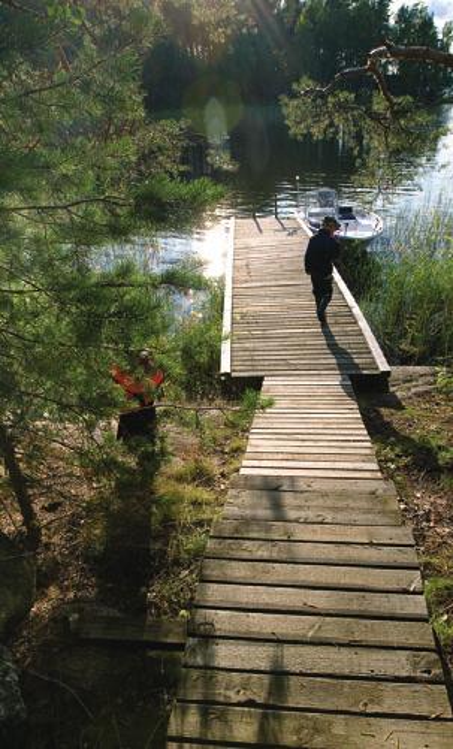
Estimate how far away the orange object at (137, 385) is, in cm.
398.8
